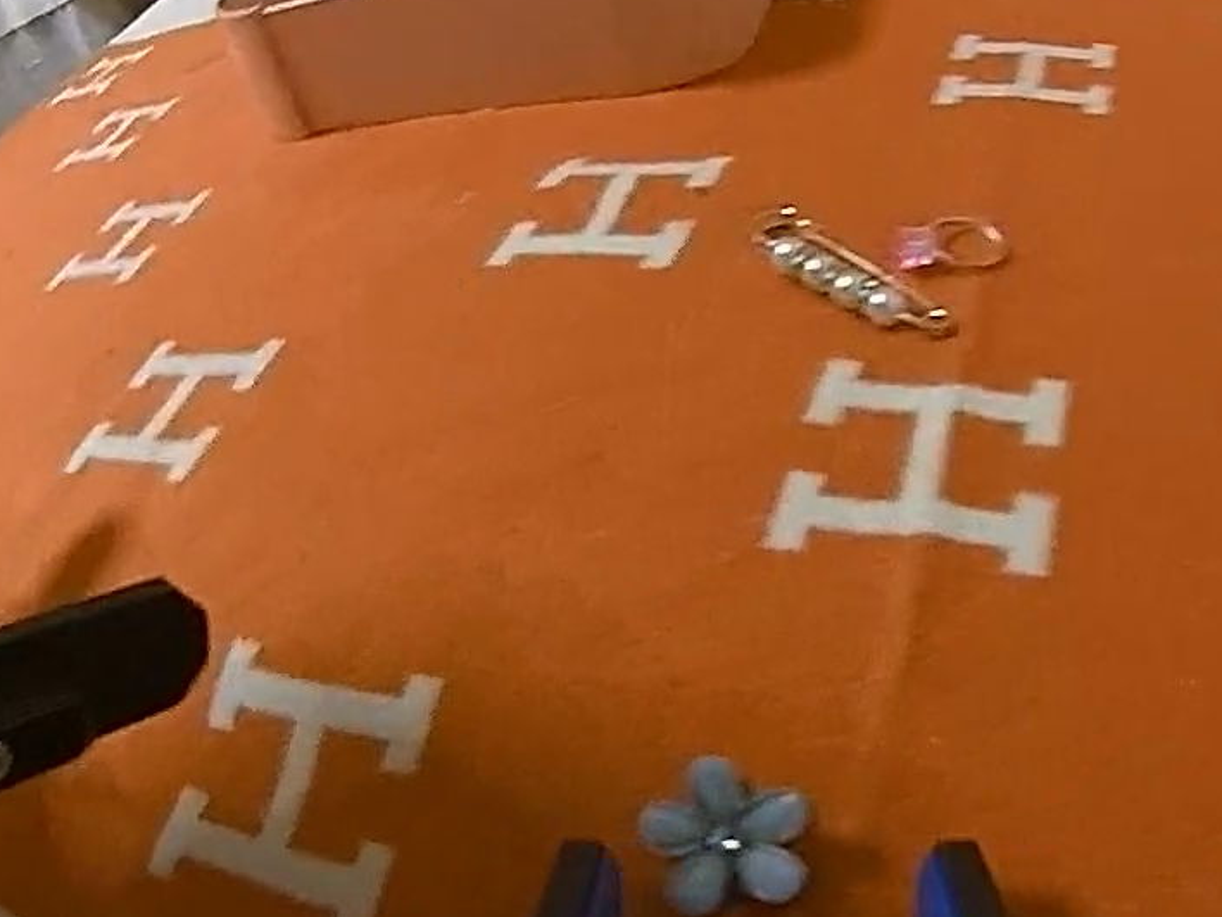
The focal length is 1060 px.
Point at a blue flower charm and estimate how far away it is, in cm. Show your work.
Location: (727, 838)
Edges: (645, 846), (809, 818)
Size in the image = √((809 - 645)² + (846 - 818)²) = 166 px
Physical size ≈ 2.1 cm
Distance from the camera = focal length · physical size / size in the image = 1060 · 2.1 / 166 = 13.4 cm
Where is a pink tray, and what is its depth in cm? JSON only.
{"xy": [584, 19], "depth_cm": 25.4}
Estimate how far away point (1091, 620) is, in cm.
15.6
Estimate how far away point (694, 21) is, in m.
0.259
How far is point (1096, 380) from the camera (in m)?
0.185
